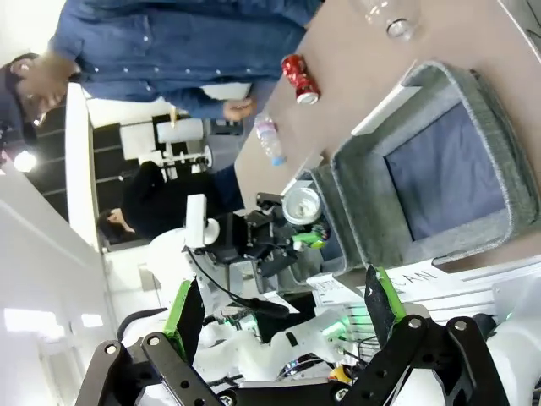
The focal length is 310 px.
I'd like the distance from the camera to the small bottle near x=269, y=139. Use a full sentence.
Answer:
The camera is separated from the small bottle near x=269, y=139 by 35.3 in.
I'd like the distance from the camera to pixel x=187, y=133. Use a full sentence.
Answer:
The camera is separated from pixel x=187, y=133 by 218.7 in.
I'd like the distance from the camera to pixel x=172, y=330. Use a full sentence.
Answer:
The camera is separated from pixel x=172, y=330 by 4.2 in.
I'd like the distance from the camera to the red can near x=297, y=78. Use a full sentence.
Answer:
The camera is separated from the red can near x=297, y=78 by 26.7 in.
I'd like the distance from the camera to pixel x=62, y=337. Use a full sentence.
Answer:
The camera is separated from pixel x=62, y=337 by 94.0 in.
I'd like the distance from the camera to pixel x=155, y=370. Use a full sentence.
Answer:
The camera is separated from pixel x=155, y=370 by 3.5 in.
